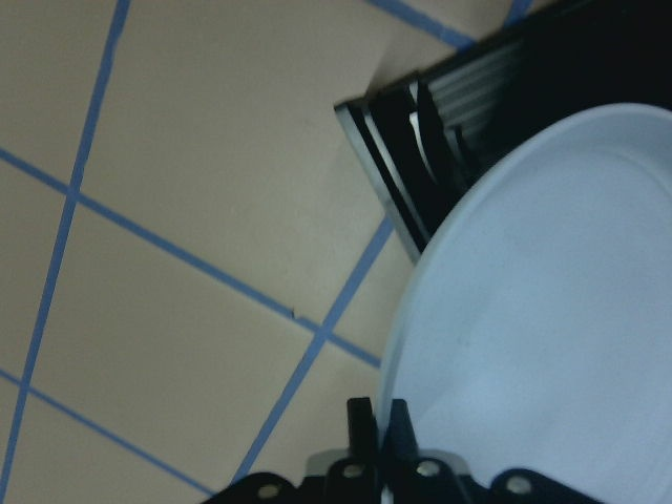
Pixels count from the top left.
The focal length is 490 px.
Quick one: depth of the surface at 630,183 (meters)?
0.19 m
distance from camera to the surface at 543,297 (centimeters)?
19 cm
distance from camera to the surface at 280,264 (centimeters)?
39 cm
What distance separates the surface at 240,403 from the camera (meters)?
0.45 m
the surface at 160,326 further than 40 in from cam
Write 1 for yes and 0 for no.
0
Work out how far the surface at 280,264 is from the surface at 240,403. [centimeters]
15 cm
